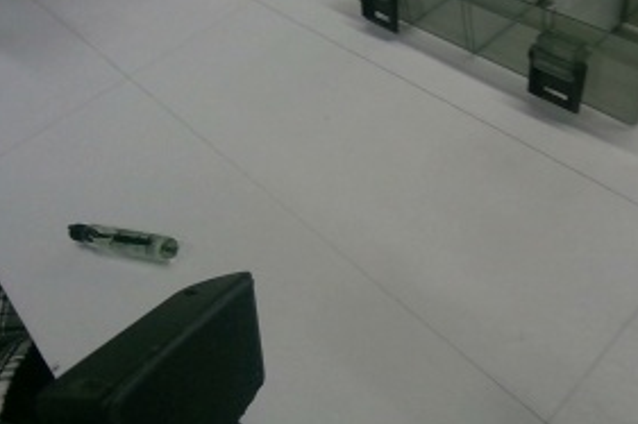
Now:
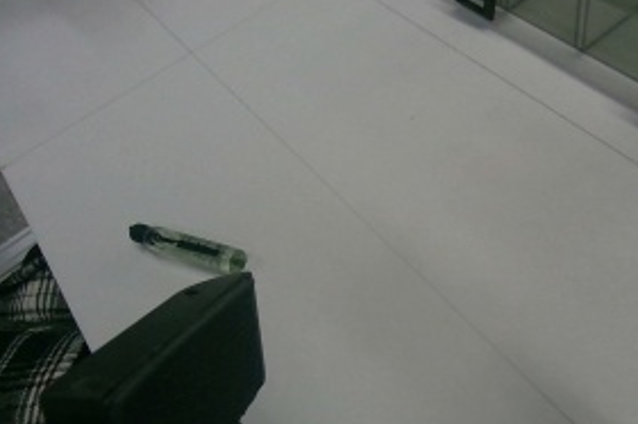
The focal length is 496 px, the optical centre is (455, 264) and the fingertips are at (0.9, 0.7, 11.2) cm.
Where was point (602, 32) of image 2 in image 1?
[491, 37]
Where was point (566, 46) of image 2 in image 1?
[461, 50]
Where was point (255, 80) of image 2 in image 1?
[188, 97]
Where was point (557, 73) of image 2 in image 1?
[453, 72]
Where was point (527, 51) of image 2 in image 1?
[429, 56]
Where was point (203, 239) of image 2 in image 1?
[137, 231]
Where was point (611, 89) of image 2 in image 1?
[499, 82]
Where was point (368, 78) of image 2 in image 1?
[290, 89]
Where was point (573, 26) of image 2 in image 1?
[462, 31]
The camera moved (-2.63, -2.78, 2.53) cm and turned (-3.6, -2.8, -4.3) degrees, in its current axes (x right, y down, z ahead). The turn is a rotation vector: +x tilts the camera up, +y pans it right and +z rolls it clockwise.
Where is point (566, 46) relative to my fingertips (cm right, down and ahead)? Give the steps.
Match in image 1: (461, 50)
Lens distortion: small
With the camera's turn undone = (461, 50) rotated by (3.6, 2.8, 4.3) degrees = (504, 13)
Disparity in x = 504 - 566 = -62 px
Pixels from centre = 504 - 455 = 49 px
Depth = (focal length * move right - pixels from centre * move ahead) / disparity = (496 * (-2.63) - 49 * 2.53) / (-62) = (-1304.48 - 123.97) / (-62) = -1428.45 / (-62) = 23.0 cm
Right of the camera: about 5.2 cm
Down from the camera: about -10.2 cm
Offset = (right, down, depth) - fingertips = (5.2, -10.2, 23.0) - (0.9, 0.7, 11.2) = (4.3, -10.9, 11.8) cm
Between the fingers? no
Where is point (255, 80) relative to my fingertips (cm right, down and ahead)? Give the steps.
Match in image 1: (188, 97)
Lens distortion: small
With the camera's turn undone = (188, 97) rotated by (3.6, 2.8, 4.3) degrees = (227, 47)
Disparity in y = 47 - 80 = -33 px
Pixels from centre = 47 - 264 = -217 px
Depth = (focal length * move down - pixels from centre * move ahead) / disparity = (496 * (-2.78) - (-217) * 2.53) / (-33) = (-1378.88 - (-549.01)) / (-33) = -829.87 / (-33) = 25.1 cm
Right of the camera: about -10.3 cm
Down from the camera: about -9.5 cm
Offset = (right, down, depth) - fingertips = (-10.3, -9.5, 25.1) - (0.9, 0.7, 11.2) = (-11.2, -10.2, 13.9) cm
Between the fingers? no
